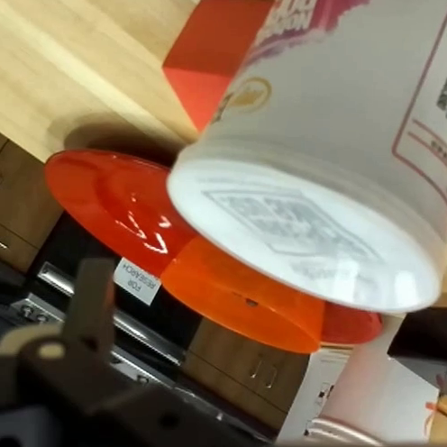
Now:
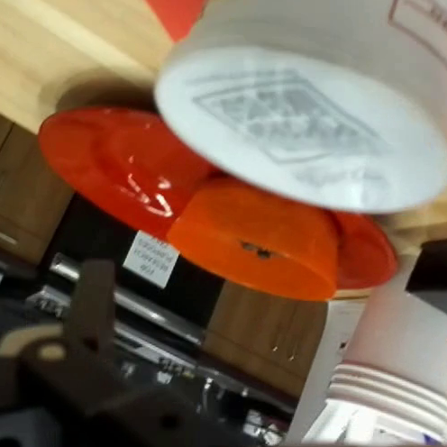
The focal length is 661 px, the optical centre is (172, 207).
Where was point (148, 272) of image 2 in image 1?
[134, 288]
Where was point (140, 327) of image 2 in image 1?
[120, 343]
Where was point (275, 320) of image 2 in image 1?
[257, 348]
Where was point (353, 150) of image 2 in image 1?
[348, 255]
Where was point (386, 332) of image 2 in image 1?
[364, 394]
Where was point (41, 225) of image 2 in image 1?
[33, 232]
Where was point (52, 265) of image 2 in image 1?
[40, 273]
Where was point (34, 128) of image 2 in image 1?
[41, 158]
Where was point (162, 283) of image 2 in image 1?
[147, 301]
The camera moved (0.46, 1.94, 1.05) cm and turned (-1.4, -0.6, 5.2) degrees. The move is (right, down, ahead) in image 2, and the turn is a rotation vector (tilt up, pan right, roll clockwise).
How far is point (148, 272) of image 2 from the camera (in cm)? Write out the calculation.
Same point in image 1: (134, 288)
Lens distortion: small
Without the rotation = (134, 288) rotated by (1.4, 0.6, -5.2) degrees = (148, 274)
Shift in y = 274 − 272 = 2 px, too small to triangulate
Depth by eye ≈ 348.6 cm
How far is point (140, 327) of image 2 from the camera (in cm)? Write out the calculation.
Same point in image 1: (120, 343)
Lens distortion: small
Without the rotation = (120, 343) rotated by (1.4, 0.6, -5.2) degrees = (139, 330)
Shift in y = 330 − 327 = 3 px, too small to triangulate
Depth by eye ≈ 341.3 cm
